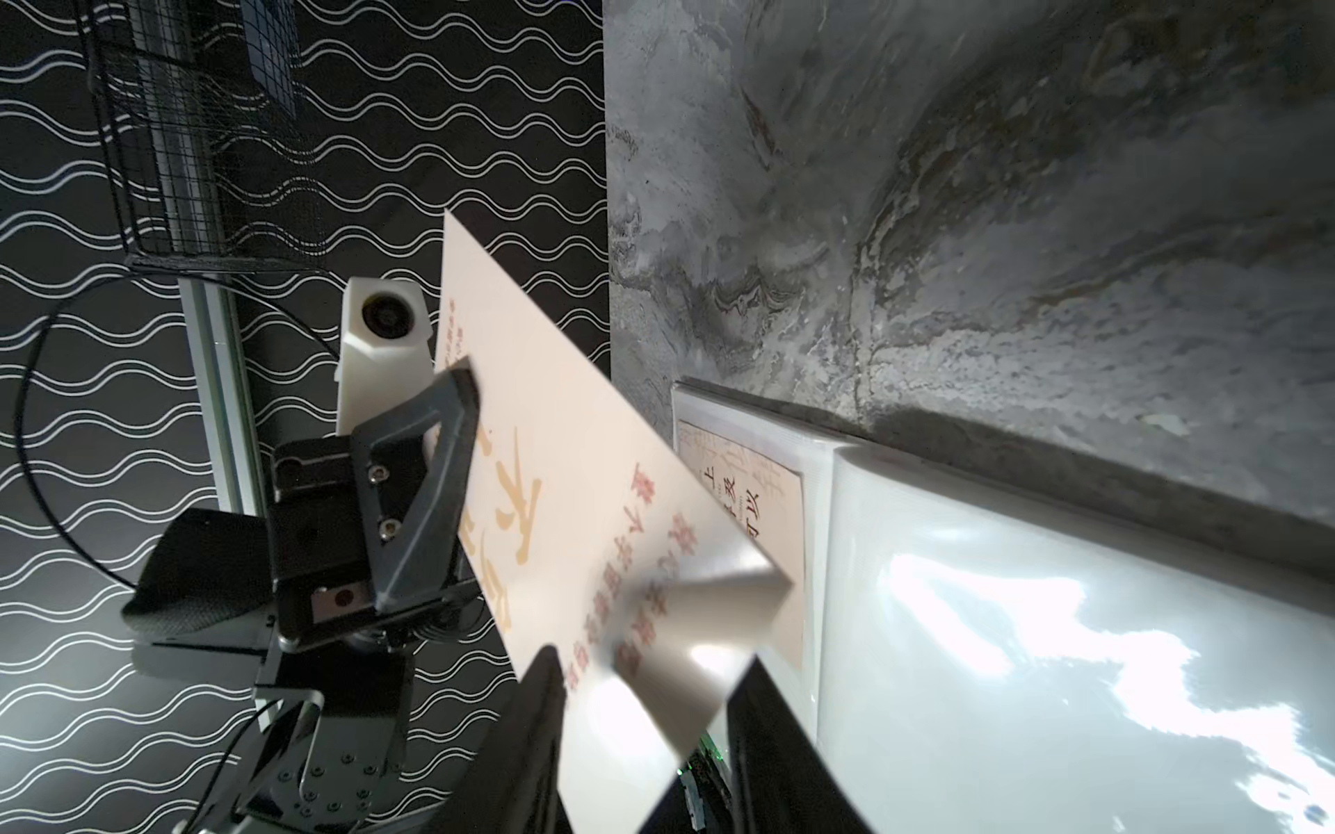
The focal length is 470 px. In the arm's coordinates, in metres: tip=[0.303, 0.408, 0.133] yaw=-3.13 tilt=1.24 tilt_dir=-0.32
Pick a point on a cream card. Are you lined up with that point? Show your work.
Cream card: pixel (578, 470)
Going straight down, the gripper lands at: (650, 674)
Error right in the image ≈ -0.016 m
Error up in the image ≈ 0.036 m
Image right, in the arm's axes = (cos(yaw), sin(yaw)) = (cos(-3.13), sin(-3.13)) = (-1.000, -0.012)
Image up, in the arm's axes = (-sin(yaw), cos(yaw)) = (0.012, -1.000)
Move = error right × image right + error up × image up = -0.016 × (-1.000, -0.012) + 0.036 × (0.012, -1.000) = (0.016, -0.036) m
Goal = tip + move = (0.303, 0.408) + (0.016, -0.036) = (0.319, 0.372) m
Distance to move = √(0.016² + (-0.036)²) = 0.039 m
Lined up (within 0.02 m)? 0.039 ≥ 0.02, so no
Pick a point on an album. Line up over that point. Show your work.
Album: pixel (1011, 650)
Going straight down, the gripper lands at: (650, 674)
Error right in the image ≈ 0.005 m
Error up in the image ≈ -0.015 m (measured in the arm's xy plane; from this camera angle, the point appears above the landing spot)
Image right, in the arm's axes = (cos(yaw), sin(yaw)) = (cos(-3.13), sin(-3.13)) = (-1.000, -0.012)
Image up, in the arm's axes = (-sin(yaw), cos(yaw)) = (0.012, -1.000)
Move = error right × image right + error up × image up = 0.005 × (-1.000, -0.012) + (-0.015) × (0.012, -1.000) = (-0.005, 0.015) m
Goal = tip + move = (0.303, 0.408) + (-0.005, 0.015) = (0.298, 0.423) m
Distance to move = √((-0.005)² + 0.015²) = 0.016 m
Lined up before moving (within 0.02 m)? 0.016 < 0.02, so yes
